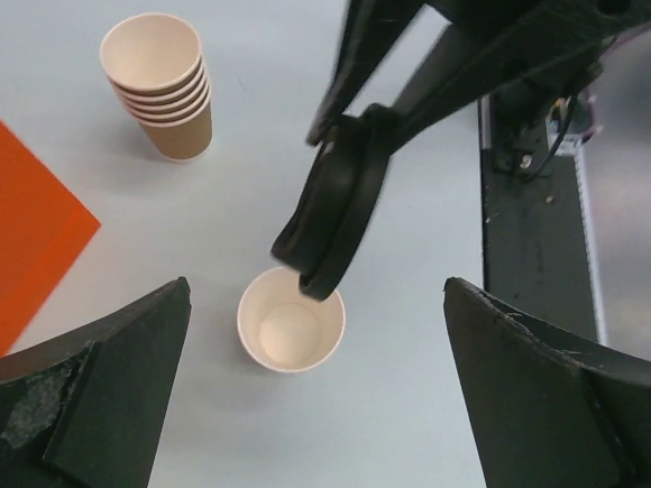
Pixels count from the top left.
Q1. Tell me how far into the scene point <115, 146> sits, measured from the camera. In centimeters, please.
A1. 49.7 cm

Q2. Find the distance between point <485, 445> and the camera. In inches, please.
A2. 4.5 in

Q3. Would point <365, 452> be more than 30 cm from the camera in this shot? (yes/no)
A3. yes

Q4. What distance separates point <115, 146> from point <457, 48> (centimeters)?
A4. 45.2 cm

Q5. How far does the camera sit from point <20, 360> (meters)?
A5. 0.082 m

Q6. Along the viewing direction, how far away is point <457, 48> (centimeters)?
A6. 15.1 cm

